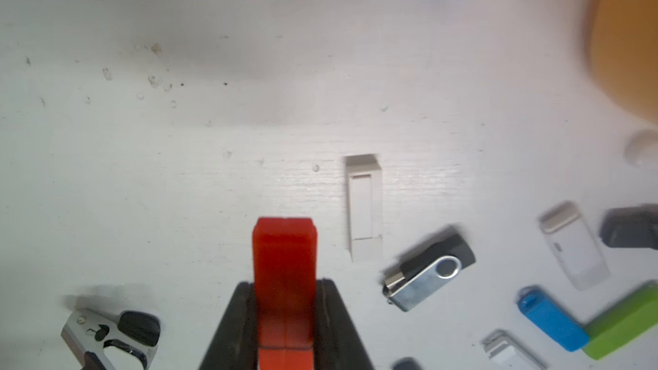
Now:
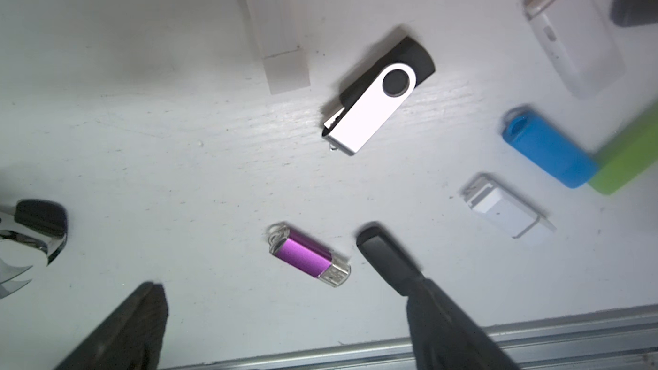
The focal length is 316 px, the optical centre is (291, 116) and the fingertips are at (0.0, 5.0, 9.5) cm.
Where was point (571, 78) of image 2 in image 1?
[572, 276]
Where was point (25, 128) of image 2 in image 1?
[151, 259]
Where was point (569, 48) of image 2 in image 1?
[571, 258]
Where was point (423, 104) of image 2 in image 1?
[461, 277]
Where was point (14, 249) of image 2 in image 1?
[120, 357]
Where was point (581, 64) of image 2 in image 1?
[580, 268]
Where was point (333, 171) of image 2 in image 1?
[384, 316]
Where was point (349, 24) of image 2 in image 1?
[416, 220]
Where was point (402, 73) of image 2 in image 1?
[452, 262]
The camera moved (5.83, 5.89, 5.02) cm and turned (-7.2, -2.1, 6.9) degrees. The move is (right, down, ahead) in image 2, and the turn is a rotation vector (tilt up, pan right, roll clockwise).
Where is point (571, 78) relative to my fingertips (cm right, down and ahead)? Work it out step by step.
Match in image 1: (572, 276)
Lens distortion: small, but non-square pixels can throw off triangulation
Depth by eye ≈ 13.7 cm
Right of the camera ≈ 12.2 cm
Down from the camera ≈ -1.5 cm
From the fingertips = (right, down, depth) - fingertips = (12.2, -1.5, 13.7) - (0.0, 5.0, 9.5) = (12.2, -6.5, 4.2) cm
If I closed now, would that point be between the fingertips? no
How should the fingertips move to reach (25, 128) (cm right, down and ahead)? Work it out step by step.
Match in image 1: (151, 259)
Lens distortion: small
Without the rotation = (151, 259) rotated by (7.2, 2.1, -6.9) degrees = (186, 226)
Disparity in x = 186 - 25 = 161 px
Pixels from centre = 186 - 291 = -105 px
Depth = (focal length · move right - pixels from centre · move ahead) / disparity = (316 · 5.83 - (-105) · 5.02) / 161 = (1842.28 - (-527.1)) / 161 = 2369.38 / 161 = 14.7 cm
Right of the camera = (x - centre x) · depth / focal length = (25 - 291) · 14.7 / 316 = -12.4 cm
Down from the camera = (y - centre y) · depth / focal length = (128 - 116) · 14.7 / 316 = 0.6 cm
From the fingertips = (right, down, depth) - fingertips = (-12.4, 0.6, 14.7) - (0.0, 5.0, 9.5) = (-12.4, -4.4, 5.2) cm
If I closed now, would that point be between the fingertips? no
